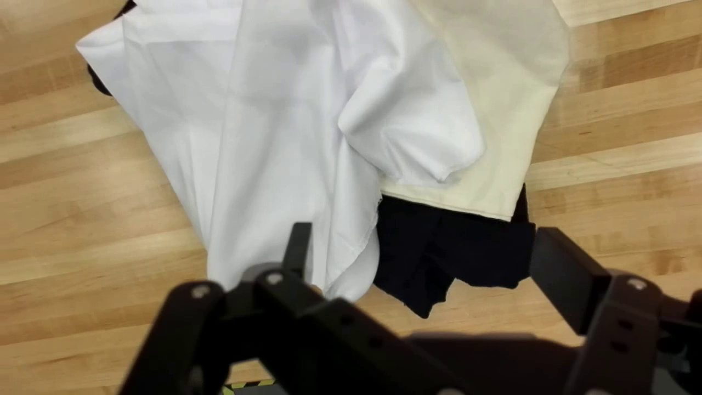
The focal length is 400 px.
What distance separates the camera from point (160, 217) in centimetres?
40.5

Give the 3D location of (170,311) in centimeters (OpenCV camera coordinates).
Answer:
(-4.3, 2.7, 9.6)

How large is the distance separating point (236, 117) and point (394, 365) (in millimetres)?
231

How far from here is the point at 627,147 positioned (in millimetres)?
343

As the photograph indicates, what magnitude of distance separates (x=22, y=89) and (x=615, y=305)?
479 millimetres

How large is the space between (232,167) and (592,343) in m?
0.26

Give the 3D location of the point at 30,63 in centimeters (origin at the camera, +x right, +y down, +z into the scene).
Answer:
(-29.2, -12.1, 36.5)

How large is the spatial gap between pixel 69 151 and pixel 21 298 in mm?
200

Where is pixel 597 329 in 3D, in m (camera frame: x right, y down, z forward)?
(0.054, 0.029, 0.089)

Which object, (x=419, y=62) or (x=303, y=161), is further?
(x=303, y=161)

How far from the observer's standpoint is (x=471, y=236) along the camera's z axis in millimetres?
333

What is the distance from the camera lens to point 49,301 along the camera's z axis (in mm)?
453

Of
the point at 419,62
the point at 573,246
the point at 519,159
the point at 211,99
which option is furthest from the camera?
the point at 519,159

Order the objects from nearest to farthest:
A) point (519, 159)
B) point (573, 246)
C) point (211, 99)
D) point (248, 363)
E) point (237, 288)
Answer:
point (237, 288)
point (573, 246)
point (211, 99)
point (519, 159)
point (248, 363)

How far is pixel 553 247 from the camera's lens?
0.477ft

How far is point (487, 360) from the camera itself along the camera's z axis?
0.287ft

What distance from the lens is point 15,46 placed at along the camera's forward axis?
1.186 feet

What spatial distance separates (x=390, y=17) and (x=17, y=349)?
566 millimetres

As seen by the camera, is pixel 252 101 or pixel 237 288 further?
pixel 252 101

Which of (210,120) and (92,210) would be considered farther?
(92,210)

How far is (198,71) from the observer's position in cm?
27.1

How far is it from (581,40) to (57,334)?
24.21 inches

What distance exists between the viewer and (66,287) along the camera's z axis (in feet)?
1.46
